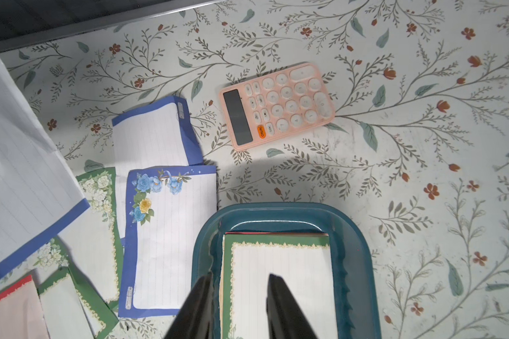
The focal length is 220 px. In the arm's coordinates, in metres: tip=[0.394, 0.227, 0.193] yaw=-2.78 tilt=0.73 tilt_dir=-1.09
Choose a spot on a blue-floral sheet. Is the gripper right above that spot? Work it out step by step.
Blue-floral sheet: at (168, 236)
Going straight down, the gripper lands at: (259, 248)
Gap right in the image ≈ -0.113 m
Gap up in the image ≈ 0.012 m
Image right, in the arm's axes = (cos(yaw), sin(yaw)) = (cos(-2.78), sin(-2.78)) = (-0.935, -0.354)
Image up, in the arm's axes = (-sin(yaw), cos(yaw)) = (0.354, -0.935)
Move = gap right × image right + gap up × image up = -0.113 × (-0.935, -0.354) + 0.012 × (0.354, -0.935) = (0.110, 0.029) m
New position = tip + move = (0.394, 0.227) + (0.110, 0.029) = (0.504, 0.256) m
Length of the move = √(0.110² + 0.029²) = 0.114 m
Lined up (within 0.02 m)? 0.114 ≥ 0.02, so no
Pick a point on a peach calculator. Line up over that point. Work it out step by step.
Peach calculator: at (278, 103)
Going straight down, the gripper lands at: (259, 248)
Gap right in the image ≈ 0.029 m
Gap up in the image ≈ 0.172 m
Image right, in the arm's axes = (cos(yaw), sin(yaw)) = (cos(-2.78), sin(-2.78)) = (-0.935, -0.354)
Image up, in the arm's axes = (-sin(yaw), cos(yaw)) = (0.354, -0.935)
Move = gap right × image right + gap up × image up = 0.029 × (-0.935, -0.354) + 0.172 × (0.354, -0.935) = (0.034, -0.171) m
New position = tip + move = (0.394, 0.227) + (0.034, -0.171) = (0.428, 0.056) m
Length of the move = √(0.034² + (-0.171)²) = 0.174 m
Lined up before the move (within 0.02 m)? 0.174 ≥ 0.02, so no
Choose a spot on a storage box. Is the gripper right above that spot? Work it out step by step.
Storage box: at (355, 243)
Going straight down, the gripper lands at: (259, 248)
Gap right in the image ≈ 0.094 m
Gap up in the image ≈ 0.011 m
Image right, in the arm's axes = (cos(yaw), sin(yaw)) = (cos(-2.78), sin(-2.78)) = (-0.935, -0.354)
Image up, in the arm's axes = (-sin(yaw), cos(yaw)) = (0.354, -0.935)
Move = gap right × image right + gap up × image up = 0.094 × (-0.935, -0.354) + 0.011 × (0.354, -0.935) = (-0.084, -0.044) m
New position = tip + move = (0.394, 0.227) + (-0.084, -0.044) = (0.310, 0.183) m
Length of the move = √((-0.084)² + (-0.044)²) = 0.095 m
Lined up (within 0.02 m)? 0.095 ≥ 0.02, so no
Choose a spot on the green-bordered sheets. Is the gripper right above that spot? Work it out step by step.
Green-bordered sheets: at (98, 243)
Going straight down, the gripper lands at: (259, 248)
Gap right in the image ≈ -0.213 m
Gap up in the image ≈ 0.002 m
Image right, in the arm's axes = (cos(yaw), sin(yaw)) = (cos(-2.78), sin(-2.78)) = (-0.935, -0.354)
Image up, in the arm's axes = (-sin(yaw), cos(yaw)) = (0.354, -0.935)
Move = gap right × image right + gap up × image up = -0.213 × (-0.935, -0.354) + 0.002 × (0.354, -0.935) = (0.200, 0.074) m
New position = tip + move = (0.394, 0.227) + (0.200, 0.074) = (0.594, 0.301) m
Length of the move = √(0.200² + 0.074²) = 0.213 m
Lined up (within 0.02 m)? 0.213 ≥ 0.02, so no
